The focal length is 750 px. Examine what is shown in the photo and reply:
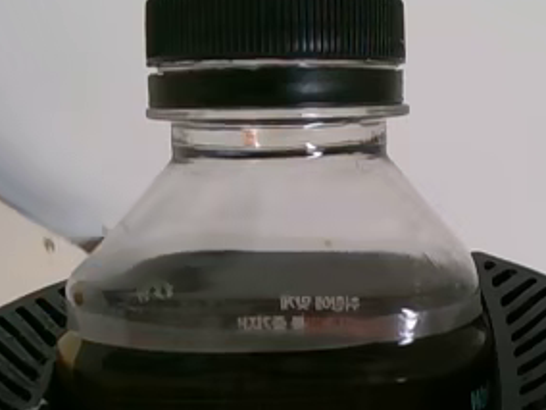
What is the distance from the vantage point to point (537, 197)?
727mm

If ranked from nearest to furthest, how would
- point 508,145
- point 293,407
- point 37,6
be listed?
point 293,407 < point 37,6 < point 508,145

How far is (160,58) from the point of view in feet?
0.344

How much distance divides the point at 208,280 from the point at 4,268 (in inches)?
26.20

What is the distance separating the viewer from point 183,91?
4.04 inches

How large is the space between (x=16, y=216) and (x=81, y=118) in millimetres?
144

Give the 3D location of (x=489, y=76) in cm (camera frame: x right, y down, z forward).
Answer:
(17.5, -10.4, 60.0)

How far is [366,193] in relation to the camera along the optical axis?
0.102m

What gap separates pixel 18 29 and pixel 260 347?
555 millimetres

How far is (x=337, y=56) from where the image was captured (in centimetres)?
10.0

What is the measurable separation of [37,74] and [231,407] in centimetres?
58.2

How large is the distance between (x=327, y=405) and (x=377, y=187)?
0.105 feet

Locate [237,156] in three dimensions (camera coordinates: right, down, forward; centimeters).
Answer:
(-0.5, -0.6, 10.4)

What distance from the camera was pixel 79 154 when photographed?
2.320 ft

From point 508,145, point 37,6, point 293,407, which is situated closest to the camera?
point 293,407

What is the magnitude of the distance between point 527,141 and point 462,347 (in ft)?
1.990

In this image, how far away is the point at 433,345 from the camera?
0.092 metres

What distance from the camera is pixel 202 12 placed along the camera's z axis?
0.100 m

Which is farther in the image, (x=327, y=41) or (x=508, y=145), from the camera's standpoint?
(x=508, y=145)

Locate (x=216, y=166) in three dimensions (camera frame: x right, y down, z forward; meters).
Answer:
(-0.008, -0.005, 0.104)

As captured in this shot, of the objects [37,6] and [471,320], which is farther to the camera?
[37,6]

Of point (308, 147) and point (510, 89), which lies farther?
point (510, 89)

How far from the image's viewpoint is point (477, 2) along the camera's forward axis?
0.547 metres
